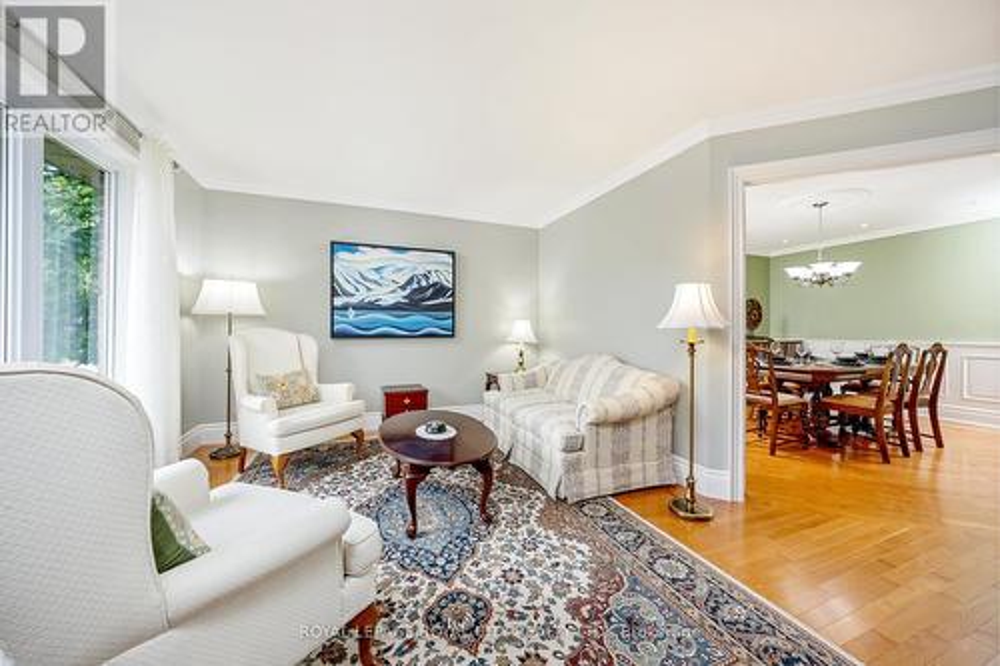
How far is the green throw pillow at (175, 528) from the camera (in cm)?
91.3
